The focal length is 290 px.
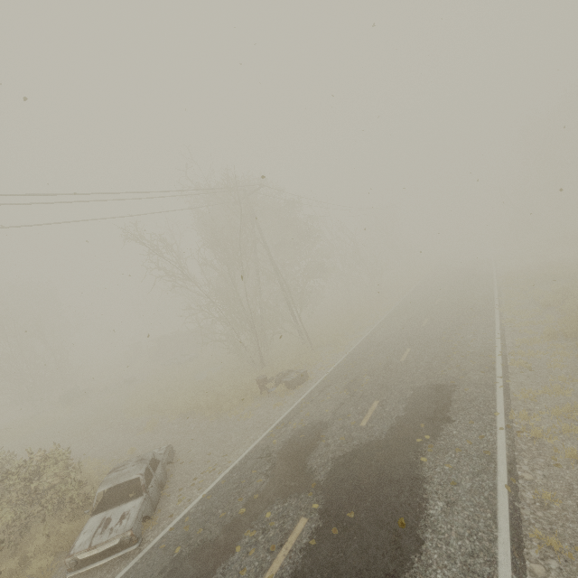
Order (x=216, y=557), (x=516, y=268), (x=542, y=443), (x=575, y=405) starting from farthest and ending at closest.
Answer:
(x=516, y=268)
(x=575, y=405)
(x=542, y=443)
(x=216, y=557)

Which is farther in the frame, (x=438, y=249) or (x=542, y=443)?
(x=438, y=249)

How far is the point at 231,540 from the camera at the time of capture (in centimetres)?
648

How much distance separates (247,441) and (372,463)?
5.18 m

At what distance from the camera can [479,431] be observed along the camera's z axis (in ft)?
25.0

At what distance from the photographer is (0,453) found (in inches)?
460

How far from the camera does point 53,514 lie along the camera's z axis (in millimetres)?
9414

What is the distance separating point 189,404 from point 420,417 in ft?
40.0

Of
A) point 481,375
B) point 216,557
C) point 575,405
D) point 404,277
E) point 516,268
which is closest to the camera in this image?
point 216,557

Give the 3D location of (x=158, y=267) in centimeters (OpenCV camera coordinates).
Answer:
(-750, -122, 1661)

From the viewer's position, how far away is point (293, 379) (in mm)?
14445

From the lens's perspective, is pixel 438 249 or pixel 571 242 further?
pixel 438 249

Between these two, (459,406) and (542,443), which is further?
(459,406)

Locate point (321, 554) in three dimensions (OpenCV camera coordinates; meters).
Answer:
(0.62, 5.10, 5.55)

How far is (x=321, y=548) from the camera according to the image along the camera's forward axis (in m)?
5.66

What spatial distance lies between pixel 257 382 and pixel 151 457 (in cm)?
608

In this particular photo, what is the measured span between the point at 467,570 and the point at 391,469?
2.47 meters

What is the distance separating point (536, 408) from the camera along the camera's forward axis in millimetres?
8070

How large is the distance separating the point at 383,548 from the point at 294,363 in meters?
13.1

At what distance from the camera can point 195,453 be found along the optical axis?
36.7ft
